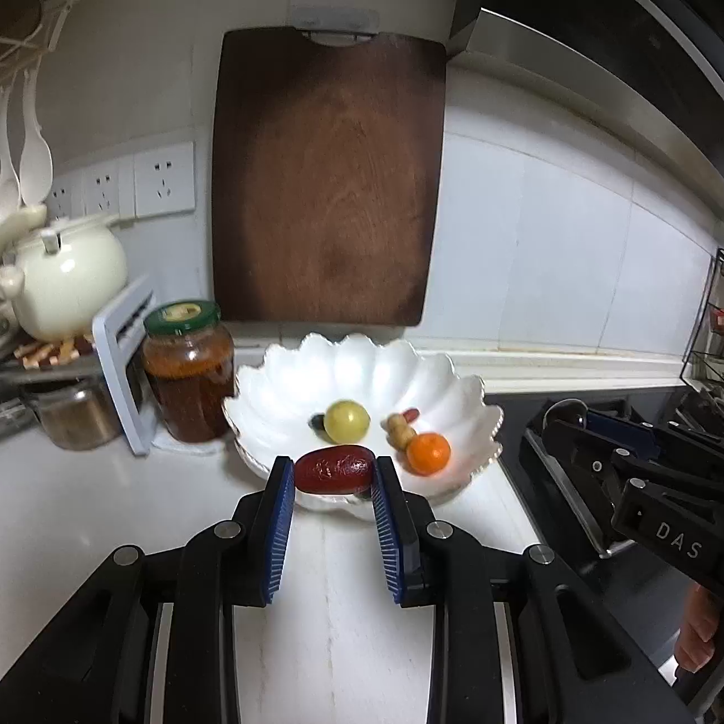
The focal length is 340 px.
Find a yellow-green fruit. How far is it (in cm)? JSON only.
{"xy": [347, 421], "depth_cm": 34.9}
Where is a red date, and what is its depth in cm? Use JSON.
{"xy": [341, 468], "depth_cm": 12.2}
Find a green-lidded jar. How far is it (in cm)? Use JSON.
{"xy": [186, 348], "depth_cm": 31.1}
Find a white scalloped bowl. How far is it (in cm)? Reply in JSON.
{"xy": [273, 405], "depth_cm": 39.3}
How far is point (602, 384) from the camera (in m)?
0.52
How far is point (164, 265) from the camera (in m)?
0.41
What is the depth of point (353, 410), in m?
0.35
